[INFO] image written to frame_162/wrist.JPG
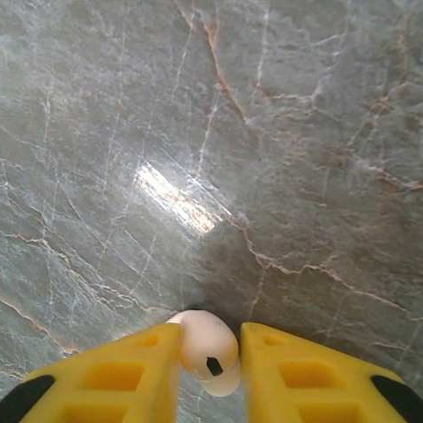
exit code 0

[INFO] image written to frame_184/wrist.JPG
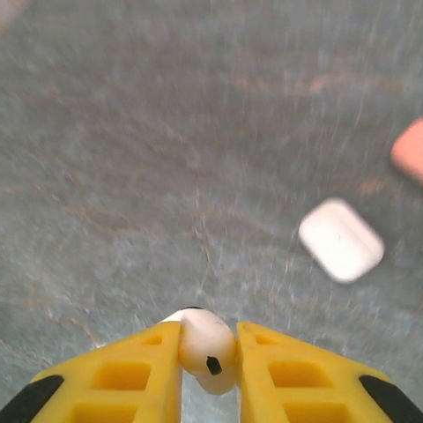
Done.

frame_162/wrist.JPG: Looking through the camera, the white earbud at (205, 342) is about 0.085 m away.
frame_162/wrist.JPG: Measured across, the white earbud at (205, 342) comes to 0.015 m.
